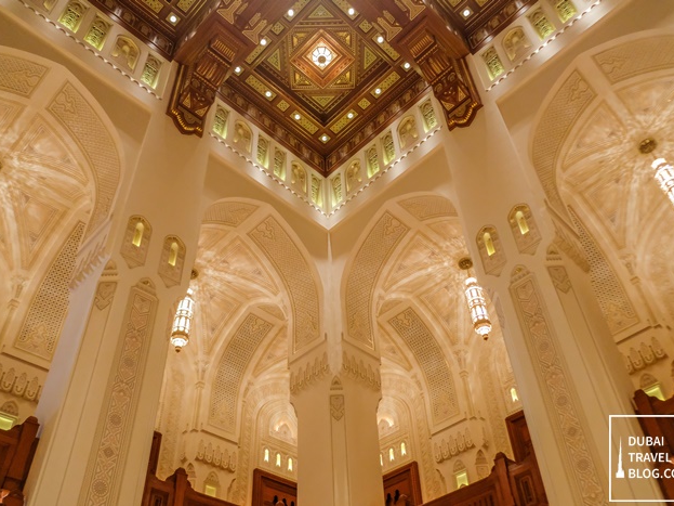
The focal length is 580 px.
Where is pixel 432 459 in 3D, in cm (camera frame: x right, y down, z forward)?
(157, 341, 960)

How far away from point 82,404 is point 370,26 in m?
7.05

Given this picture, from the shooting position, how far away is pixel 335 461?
22.0 ft

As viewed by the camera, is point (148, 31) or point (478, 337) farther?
point (478, 337)

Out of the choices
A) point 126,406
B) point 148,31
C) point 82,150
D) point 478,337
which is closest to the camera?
point 126,406

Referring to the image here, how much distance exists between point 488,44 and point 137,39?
5.03m

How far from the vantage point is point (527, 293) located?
571 centimetres

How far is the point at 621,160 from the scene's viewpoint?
8.45 m

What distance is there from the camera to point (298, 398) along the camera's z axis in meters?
7.61

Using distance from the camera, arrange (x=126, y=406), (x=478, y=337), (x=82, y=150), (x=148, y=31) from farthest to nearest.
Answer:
1. (x=478, y=337)
2. (x=148, y=31)
3. (x=82, y=150)
4. (x=126, y=406)

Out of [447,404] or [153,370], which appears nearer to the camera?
[153,370]

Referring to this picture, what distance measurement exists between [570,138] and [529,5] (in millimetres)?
2192

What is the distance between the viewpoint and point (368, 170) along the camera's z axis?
30.9 ft

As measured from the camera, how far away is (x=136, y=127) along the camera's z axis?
7.04 metres

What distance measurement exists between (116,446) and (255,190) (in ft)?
15.3

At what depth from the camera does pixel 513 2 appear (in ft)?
27.9

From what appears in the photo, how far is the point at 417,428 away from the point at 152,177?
644cm

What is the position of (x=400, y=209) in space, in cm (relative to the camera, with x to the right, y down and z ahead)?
(95, -65, 866)

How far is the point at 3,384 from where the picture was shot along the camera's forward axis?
762cm

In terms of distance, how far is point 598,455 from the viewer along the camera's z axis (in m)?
4.52

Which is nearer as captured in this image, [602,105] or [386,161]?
[602,105]

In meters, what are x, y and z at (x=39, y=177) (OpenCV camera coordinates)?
(-4.25, -1.08, 8.15)

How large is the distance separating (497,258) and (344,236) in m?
3.18
